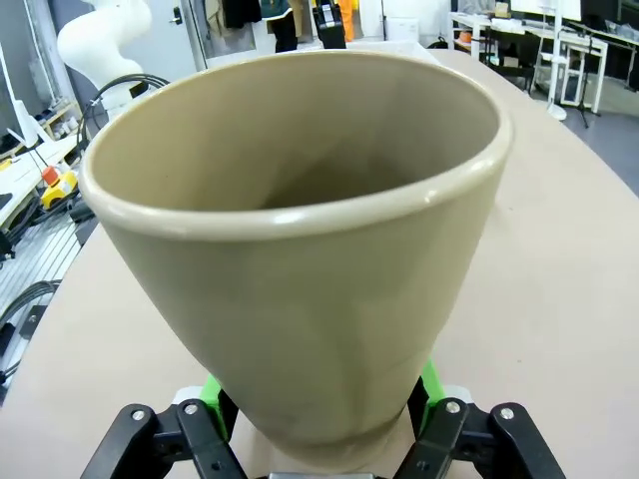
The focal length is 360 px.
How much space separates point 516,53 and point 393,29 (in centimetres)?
145.0

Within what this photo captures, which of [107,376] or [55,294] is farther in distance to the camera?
[55,294]

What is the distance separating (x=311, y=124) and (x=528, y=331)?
7.27 inches

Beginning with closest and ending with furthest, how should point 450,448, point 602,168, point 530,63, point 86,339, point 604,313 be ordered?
1. point 450,448
2. point 604,313
3. point 86,339
4. point 602,168
5. point 530,63

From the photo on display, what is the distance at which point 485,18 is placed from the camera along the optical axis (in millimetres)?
2410

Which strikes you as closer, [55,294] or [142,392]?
[142,392]

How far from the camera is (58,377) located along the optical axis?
21.0 cm

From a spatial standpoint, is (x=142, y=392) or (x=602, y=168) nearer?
(x=142, y=392)

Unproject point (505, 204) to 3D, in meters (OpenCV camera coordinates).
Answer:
(0.164, -0.042, 0.291)

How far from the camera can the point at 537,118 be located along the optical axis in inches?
16.69

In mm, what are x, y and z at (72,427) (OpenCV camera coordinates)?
(-165, 117, 180)

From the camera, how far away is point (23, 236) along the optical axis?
0.650 m

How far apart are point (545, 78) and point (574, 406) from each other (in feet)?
10.926

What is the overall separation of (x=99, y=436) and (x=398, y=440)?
180 millimetres

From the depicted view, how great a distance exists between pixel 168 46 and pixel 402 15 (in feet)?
8.376

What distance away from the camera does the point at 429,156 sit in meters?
0.095

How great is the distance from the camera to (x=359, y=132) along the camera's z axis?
0.107 meters

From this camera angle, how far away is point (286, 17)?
108.76 inches

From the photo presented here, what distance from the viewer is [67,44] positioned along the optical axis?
485mm

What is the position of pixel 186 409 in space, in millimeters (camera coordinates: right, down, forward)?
(-39, 46, 94)

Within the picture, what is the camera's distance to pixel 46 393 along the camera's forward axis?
199 millimetres

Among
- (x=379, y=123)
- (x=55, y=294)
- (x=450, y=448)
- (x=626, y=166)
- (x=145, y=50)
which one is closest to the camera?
(x=450, y=448)

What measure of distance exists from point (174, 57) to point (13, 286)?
367.4 cm
